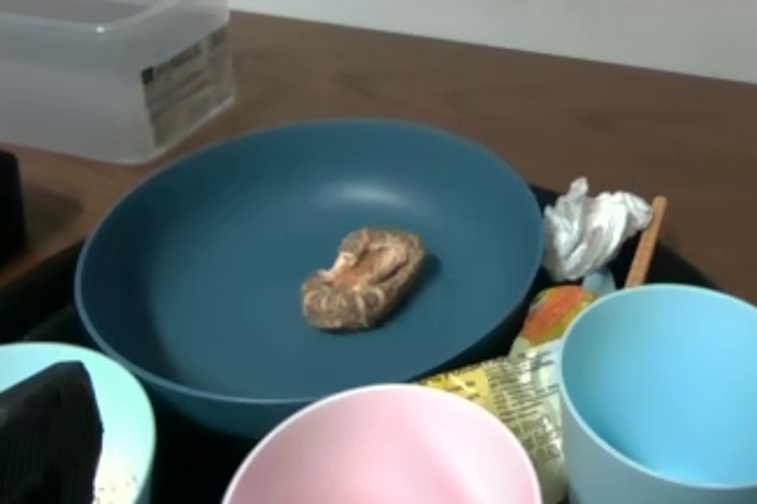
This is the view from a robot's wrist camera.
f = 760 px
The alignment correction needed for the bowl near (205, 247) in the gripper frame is 14 cm to the left and 13 cm down.
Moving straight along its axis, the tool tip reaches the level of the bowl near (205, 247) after 25 cm.
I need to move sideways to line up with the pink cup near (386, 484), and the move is 3 cm to the left.
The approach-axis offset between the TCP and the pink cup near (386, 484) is 8 cm.
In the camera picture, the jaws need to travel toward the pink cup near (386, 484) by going down.
